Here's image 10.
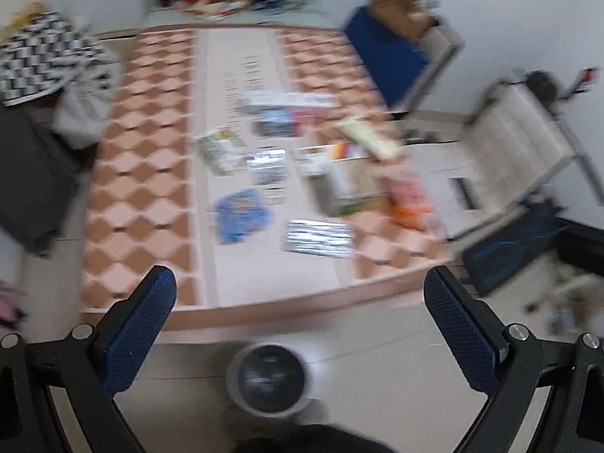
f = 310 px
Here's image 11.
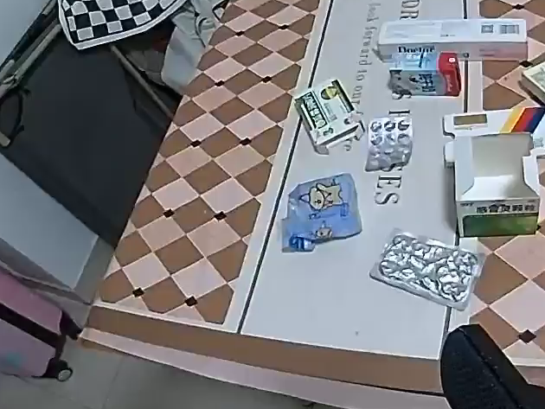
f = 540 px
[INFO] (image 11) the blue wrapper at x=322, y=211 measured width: 8.8 cm
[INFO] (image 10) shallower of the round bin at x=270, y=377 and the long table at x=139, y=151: the long table
